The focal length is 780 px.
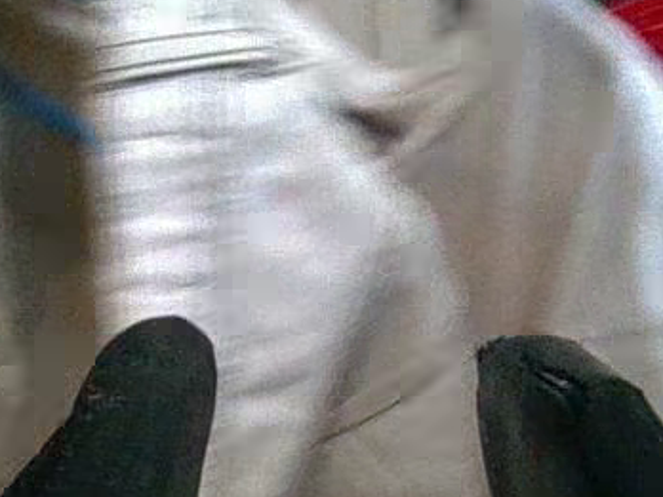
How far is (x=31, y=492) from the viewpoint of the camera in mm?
63

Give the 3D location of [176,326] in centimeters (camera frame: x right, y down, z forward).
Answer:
(-2.0, 1.0, 9.8)

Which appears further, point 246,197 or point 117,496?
point 246,197

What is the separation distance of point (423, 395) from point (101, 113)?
14.0 cm

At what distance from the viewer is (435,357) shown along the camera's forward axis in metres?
0.254

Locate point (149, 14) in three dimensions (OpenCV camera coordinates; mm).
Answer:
(-48, -62, 204)

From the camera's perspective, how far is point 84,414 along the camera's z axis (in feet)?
0.240

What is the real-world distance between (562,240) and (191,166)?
113 millimetres

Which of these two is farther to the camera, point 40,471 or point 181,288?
point 181,288

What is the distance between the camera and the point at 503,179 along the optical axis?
24.2 cm

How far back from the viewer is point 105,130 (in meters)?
0.199

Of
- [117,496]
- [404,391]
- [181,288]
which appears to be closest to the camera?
[117,496]

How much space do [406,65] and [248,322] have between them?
0.101m

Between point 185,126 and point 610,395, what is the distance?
0.150 meters

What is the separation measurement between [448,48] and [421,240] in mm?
63

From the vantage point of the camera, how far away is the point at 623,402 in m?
0.076

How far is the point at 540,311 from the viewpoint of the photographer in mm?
245

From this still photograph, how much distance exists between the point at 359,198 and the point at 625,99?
0.079 m

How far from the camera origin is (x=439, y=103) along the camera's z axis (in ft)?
0.823

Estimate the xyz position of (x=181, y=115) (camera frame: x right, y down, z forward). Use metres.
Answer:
(-0.040, -0.035, 0.203)

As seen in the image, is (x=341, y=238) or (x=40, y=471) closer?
(x=40, y=471)

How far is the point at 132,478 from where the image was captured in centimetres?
6.4

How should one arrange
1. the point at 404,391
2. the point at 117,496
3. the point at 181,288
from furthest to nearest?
the point at 404,391 → the point at 181,288 → the point at 117,496
